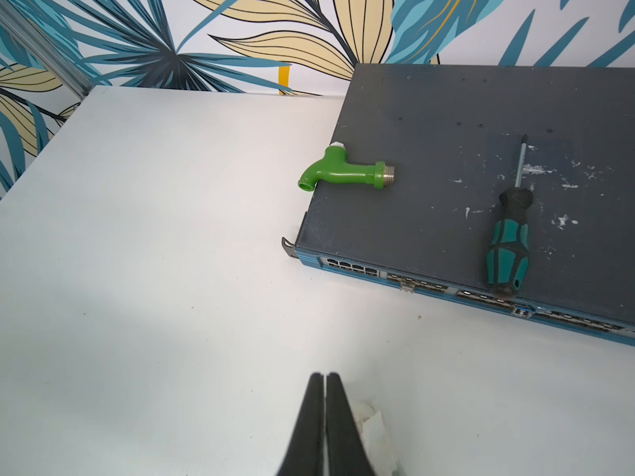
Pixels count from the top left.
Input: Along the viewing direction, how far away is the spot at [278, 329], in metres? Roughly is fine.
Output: I'd estimate 0.30 m.
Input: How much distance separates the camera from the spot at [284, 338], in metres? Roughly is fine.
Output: I'd estimate 0.30 m.
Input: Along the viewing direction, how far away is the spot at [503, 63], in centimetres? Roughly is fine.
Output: Estimated at 35 cm.
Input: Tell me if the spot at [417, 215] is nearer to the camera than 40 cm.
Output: Yes
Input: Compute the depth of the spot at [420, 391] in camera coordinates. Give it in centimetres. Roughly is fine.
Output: Looks like 25 cm.
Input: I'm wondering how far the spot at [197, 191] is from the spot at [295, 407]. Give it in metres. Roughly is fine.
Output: Close to 0.31 m.
